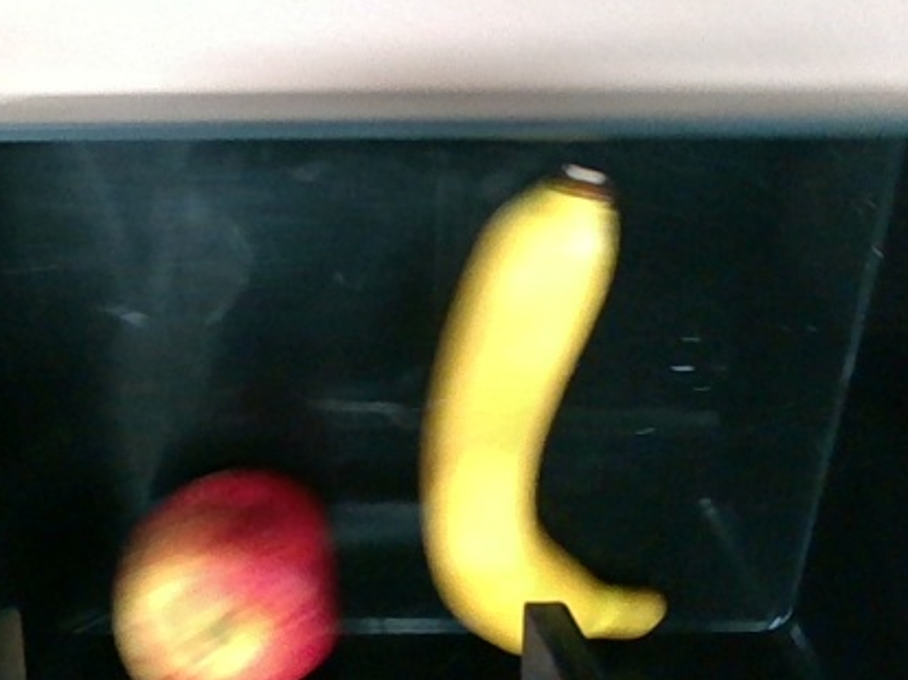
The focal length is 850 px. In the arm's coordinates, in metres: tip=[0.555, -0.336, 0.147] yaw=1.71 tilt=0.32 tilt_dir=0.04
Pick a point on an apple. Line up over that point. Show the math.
Apple: pixel (227, 588)
Where the gripper would land: (314, 311)
Gap right in the picture ~ -0.027 m
Gap up in the picture ~ -0.072 m
Picture right, in the arm's axes = (cos(yaw), sin(yaw)) = (cos(1.71), sin(1.71)) = (-0.139, 0.990)
Picture up, in the arm's axes = (-sin(yaw), cos(yaw)) = (-0.990, -0.139)
Move = gap right * picture right + gap up * picture up = -0.027 * (-0.139, 0.990) + (-0.072) * (-0.990, -0.139) = (0.075, -0.017) m
Target = tip + move = (0.555, -0.336) + (0.075, -0.017) = (0.630, -0.353) m
Distance to move = sqrt(0.075**2 + (-0.017)**2) = 0.077 m
Lined up before the move (within 0.02 m)? 0.077 >= 0.02, so no
